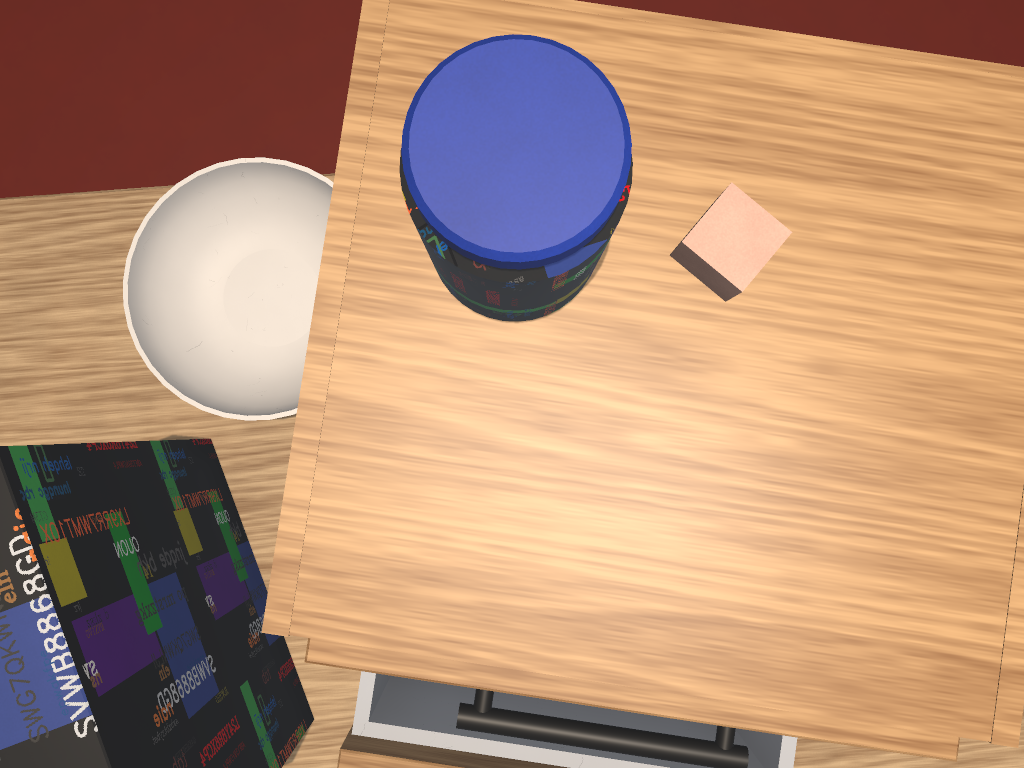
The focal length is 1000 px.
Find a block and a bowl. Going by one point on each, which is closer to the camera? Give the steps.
Block: at (730, 243), depth ~ 33.7 cm
Bowl: at (230, 285), depth ~ 67.2 cm
Compare the depths: 33.7 < 67.2
Closer: block
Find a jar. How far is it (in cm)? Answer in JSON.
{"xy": [516, 173], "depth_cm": 24.2}
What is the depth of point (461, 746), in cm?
54.2
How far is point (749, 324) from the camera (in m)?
0.362
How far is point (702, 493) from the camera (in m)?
0.360
